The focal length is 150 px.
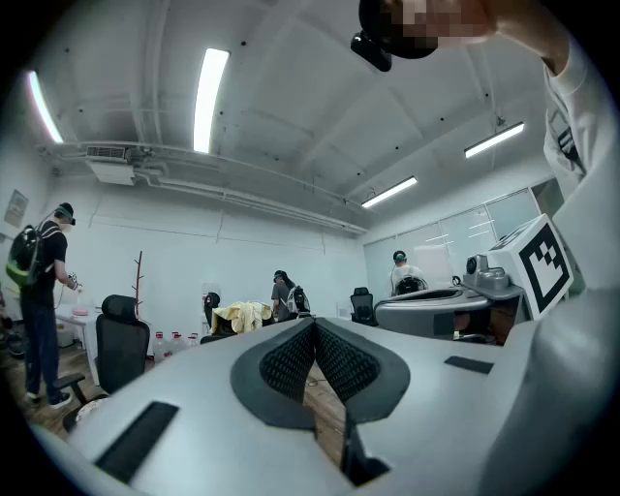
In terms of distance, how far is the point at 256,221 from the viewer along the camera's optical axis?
112.93 inches

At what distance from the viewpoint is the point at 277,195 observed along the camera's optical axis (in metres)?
3.135

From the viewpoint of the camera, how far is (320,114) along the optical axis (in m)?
1.875

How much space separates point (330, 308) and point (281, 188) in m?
3.078

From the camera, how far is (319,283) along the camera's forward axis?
3.360m

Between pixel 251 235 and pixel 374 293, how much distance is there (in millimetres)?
3452

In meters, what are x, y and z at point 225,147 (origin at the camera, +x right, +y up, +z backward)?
(-1.528, 1.780, -2.083)

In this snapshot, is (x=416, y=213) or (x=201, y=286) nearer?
(x=201, y=286)

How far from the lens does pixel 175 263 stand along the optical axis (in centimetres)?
183.0

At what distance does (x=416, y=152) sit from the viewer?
2179mm

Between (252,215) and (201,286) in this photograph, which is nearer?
(201,286)

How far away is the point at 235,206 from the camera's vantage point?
2.678 m

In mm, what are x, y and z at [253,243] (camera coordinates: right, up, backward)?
(-1121, 75, -2724)

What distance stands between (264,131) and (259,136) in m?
0.144

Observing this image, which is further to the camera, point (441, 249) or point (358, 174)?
point (358, 174)

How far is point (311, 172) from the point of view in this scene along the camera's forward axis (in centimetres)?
321.2

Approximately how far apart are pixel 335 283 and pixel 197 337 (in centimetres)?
308.8

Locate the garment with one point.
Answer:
[241, 317]
